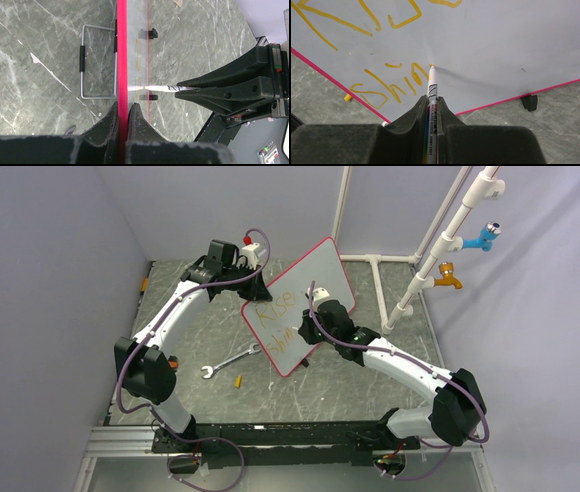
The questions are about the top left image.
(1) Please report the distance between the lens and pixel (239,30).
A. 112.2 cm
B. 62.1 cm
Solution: B. 62.1 cm
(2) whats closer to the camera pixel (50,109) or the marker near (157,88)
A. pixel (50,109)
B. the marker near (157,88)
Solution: B. the marker near (157,88)
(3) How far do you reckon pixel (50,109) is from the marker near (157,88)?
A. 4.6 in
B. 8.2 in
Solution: B. 8.2 in
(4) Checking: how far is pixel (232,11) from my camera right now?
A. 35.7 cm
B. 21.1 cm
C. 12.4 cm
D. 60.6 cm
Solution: D. 60.6 cm
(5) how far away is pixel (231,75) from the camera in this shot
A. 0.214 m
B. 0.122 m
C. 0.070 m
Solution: A. 0.214 m
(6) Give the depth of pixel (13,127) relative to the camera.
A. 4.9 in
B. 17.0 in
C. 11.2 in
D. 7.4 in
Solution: C. 11.2 in
